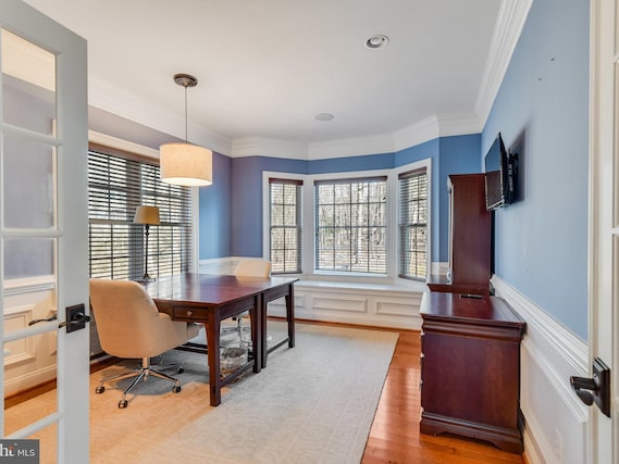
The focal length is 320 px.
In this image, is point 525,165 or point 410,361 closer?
point 525,165

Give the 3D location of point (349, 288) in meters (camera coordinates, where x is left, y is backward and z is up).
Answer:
(-0.58, -4.58, -0.82)

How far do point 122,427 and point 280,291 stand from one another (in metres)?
1.72

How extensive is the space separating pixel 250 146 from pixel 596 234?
4.78m

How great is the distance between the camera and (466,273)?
301 cm

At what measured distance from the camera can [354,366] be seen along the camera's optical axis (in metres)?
3.16

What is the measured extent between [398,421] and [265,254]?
330cm

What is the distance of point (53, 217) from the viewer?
124 centimetres

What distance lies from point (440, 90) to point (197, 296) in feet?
10.3

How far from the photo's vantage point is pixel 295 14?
2171 millimetres

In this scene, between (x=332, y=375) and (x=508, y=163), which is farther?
(x=332, y=375)

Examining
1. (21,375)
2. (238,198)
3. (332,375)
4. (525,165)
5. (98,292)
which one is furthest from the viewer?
(238,198)

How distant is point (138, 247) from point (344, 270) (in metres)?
3.00

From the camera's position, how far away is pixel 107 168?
333 cm

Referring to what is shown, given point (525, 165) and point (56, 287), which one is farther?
point (525, 165)

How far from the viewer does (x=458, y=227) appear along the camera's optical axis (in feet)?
9.87

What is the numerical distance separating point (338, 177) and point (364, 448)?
3870 millimetres

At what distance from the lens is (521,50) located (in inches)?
78.3

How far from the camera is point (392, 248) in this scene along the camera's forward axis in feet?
15.8

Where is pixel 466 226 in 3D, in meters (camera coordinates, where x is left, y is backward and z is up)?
(-1.49, -3.00, 0.05)

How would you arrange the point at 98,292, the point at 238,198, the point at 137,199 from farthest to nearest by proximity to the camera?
the point at 238,198 > the point at 137,199 > the point at 98,292

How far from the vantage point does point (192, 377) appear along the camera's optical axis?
2.94 meters

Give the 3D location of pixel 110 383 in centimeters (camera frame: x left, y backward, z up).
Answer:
(175, -281, -133)
